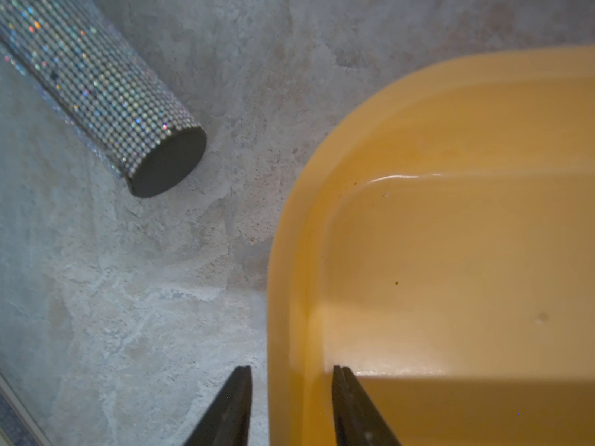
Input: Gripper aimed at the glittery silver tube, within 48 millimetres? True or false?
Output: False
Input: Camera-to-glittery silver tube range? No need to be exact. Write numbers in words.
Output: Eighty-five millimetres
